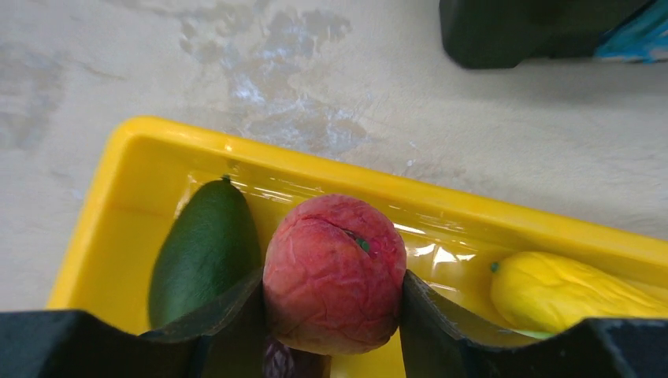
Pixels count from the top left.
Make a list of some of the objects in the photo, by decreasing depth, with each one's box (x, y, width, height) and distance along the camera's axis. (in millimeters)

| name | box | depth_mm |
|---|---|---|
| yellow plastic bin | [48, 117, 620, 261] | 192 |
| green avocado | [148, 176, 114, 152] | 173 |
| yellow fruit | [491, 252, 177, 81] | 166 |

